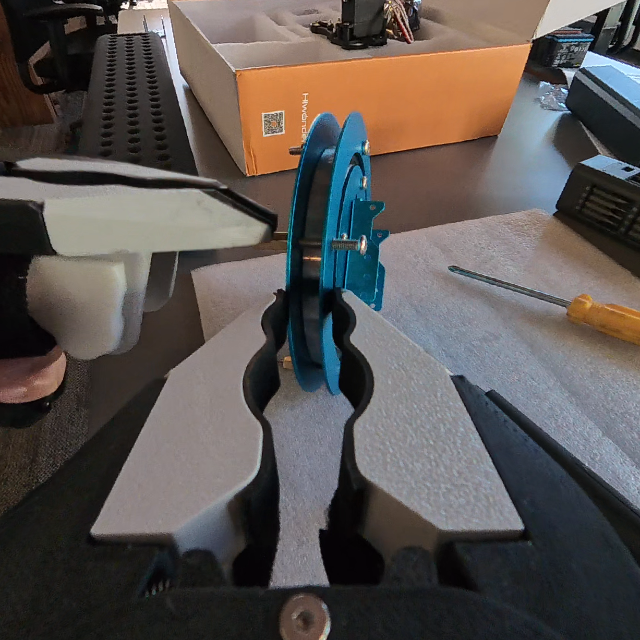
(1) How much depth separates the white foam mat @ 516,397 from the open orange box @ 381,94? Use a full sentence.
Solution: Behind the white foam mat @ 516,397, at a greater camera distance, sits the open orange box @ 381,94, by 16.2cm.
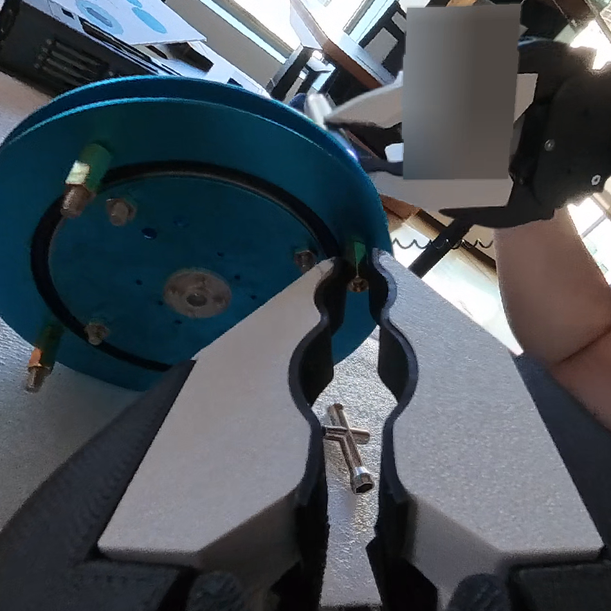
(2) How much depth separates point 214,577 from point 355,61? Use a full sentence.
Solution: Behind point 214,577, at a greater camera distance, sits point 355,61, by 132.2cm.
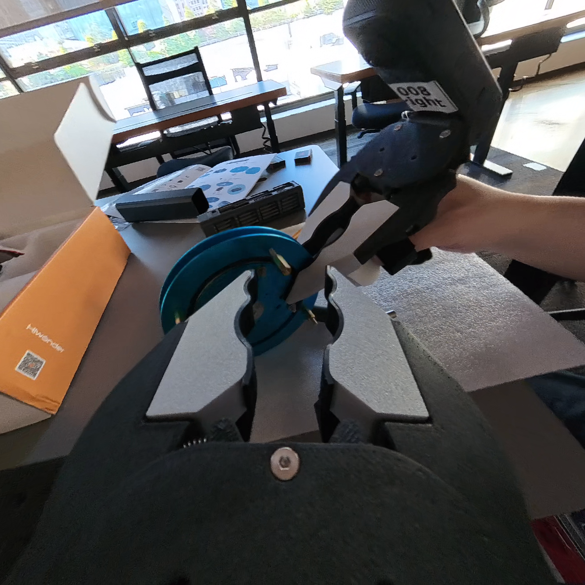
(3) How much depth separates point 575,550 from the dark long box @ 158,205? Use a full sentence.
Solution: Behind point 575,550, at a greater camera distance, sits the dark long box @ 158,205, by 29.3cm.
